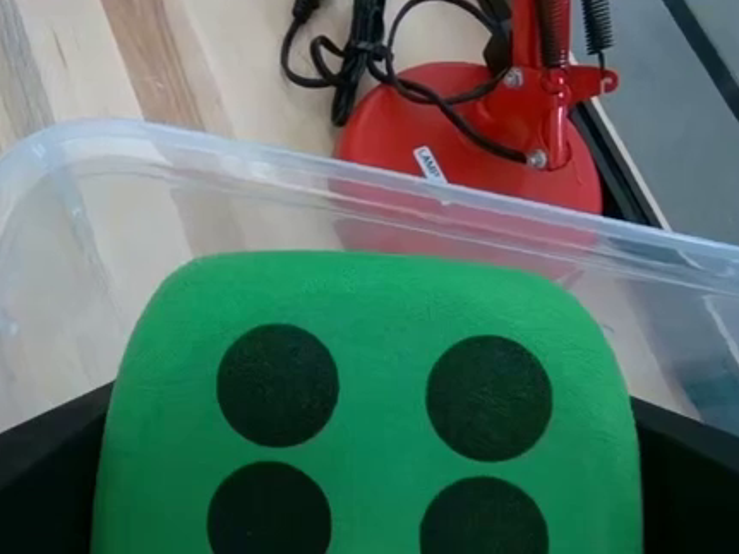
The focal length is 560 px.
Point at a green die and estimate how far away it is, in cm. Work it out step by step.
Location: (367, 455)
Edge pixels: (105, 430), (633, 430)
Size in the image = 633 - 105 = 528 px
Real size ≈ 7.0 cm
Distance = focal length · real size / size in the image = 560 · 7.0 / 528 = 7.4 cm
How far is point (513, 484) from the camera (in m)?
0.070
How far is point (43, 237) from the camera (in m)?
0.127
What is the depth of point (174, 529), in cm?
6.9
